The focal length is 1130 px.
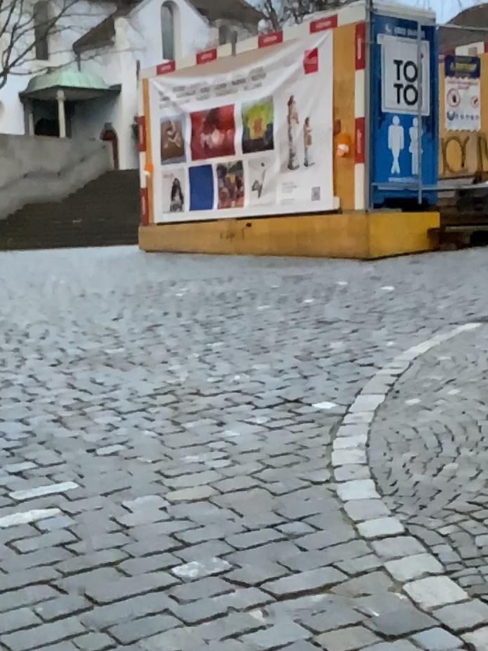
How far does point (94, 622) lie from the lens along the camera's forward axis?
3130 millimetres

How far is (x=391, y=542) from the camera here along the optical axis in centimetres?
370

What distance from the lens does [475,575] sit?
11.1 ft

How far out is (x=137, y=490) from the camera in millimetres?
4338

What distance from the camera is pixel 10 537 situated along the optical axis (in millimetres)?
3830
